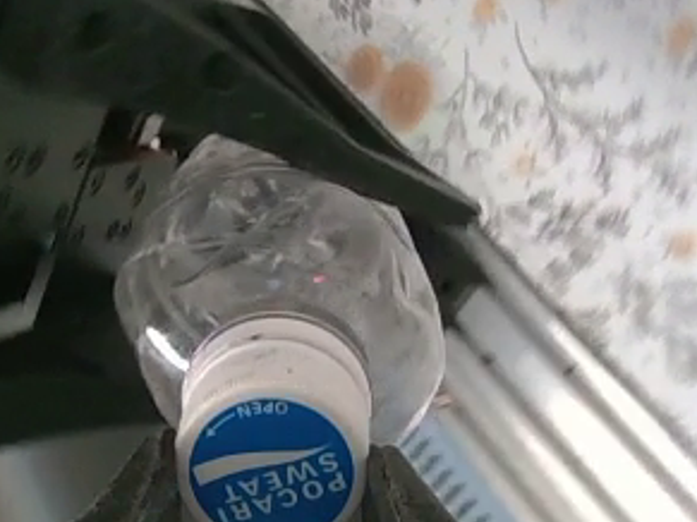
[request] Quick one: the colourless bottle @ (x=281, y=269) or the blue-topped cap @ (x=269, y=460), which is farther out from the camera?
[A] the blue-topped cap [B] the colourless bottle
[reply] [B] the colourless bottle
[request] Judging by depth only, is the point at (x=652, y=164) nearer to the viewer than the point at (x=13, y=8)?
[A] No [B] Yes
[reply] [A] No
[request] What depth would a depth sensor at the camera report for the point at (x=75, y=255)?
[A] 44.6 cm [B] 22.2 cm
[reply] [B] 22.2 cm
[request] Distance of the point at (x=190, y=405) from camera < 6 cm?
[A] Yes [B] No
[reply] [B] No
